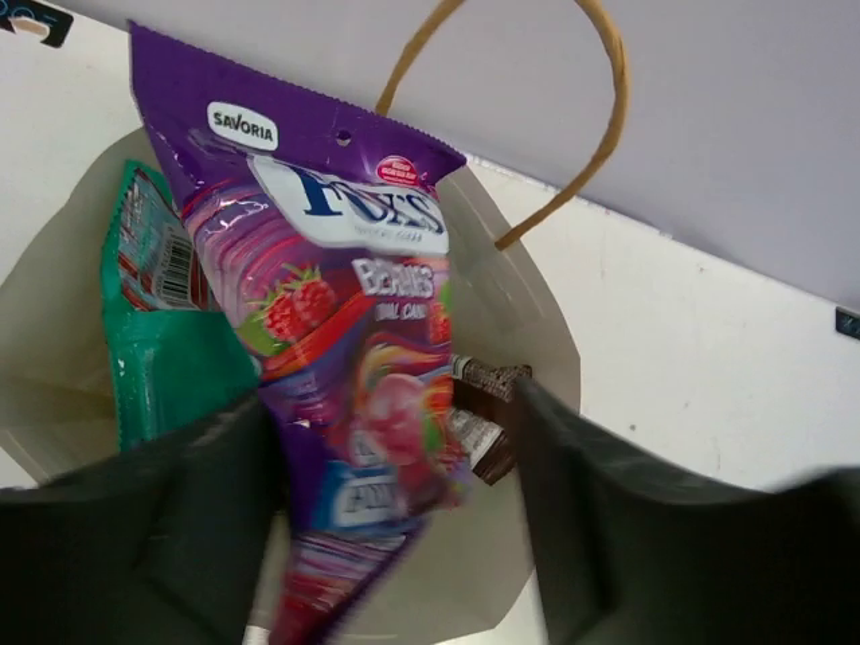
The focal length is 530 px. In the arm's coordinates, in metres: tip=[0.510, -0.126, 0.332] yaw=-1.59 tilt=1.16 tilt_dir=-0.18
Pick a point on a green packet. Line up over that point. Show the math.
Green packet: at (180, 363)
Where the gripper would land: (288, 433)
Error right in the picture: about -0.063 m
Error up in the picture: about 0.013 m
Picture right, in the arm's axes = (cos(yaw), sin(yaw)) = (cos(-1.59), sin(-1.59)) = (-0.019, -1.000)
Picture up, in the arm's axes = (-sin(yaw), cos(yaw)) = (1.000, -0.019)
Move = error right * picture right + error up * picture up = -0.063 * (-0.019, -1.000) + 0.013 * (1.000, -0.019) = (0.014, 0.063) m
Goal = tip + move = (0.510, -0.126) + (0.014, 0.063) = (0.524, -0.063) m
Length of the move = sqrt(0.014^2 + 0.063^2) = 0.065 m
Lined up before the move (within 0.02 m)? 0.065 >= 0.02, so no
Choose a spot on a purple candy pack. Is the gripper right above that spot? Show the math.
Purple candy pack: at (305, 194)
Where the gripper would land: (288, 433)
Error right in the picture: about -0.034 m, after correcting for the viewing angle (in raw pixels, the point is right of the landing spot)
Error up in the picture: about 0.035 m
Picture right, in the arm's axes = (cos(yaw), sin(yaw)) = (cos(-1.59), sin(-1.59)) = (-0.019, -1.000)
Picture up, in the arm's axes = (-sin(yaw), cos(yaw)) = (1.000, -0.019)
Move = error right * picture right + error up * picture up = -0.034 * (-0.019, -1.000) + 0.035 * (1.000, -0.019) = (0.036, 0.033) m
Goal = tip + move = (0.510, -0.126) + (0.036, 0.033) = (0.546, -0.093) m
Length of the move = sqrt(0.036^2 + 0.033^2) = 0.049 m
Lined up (within 0.02 m)? 0.049 >= 0.02, so no
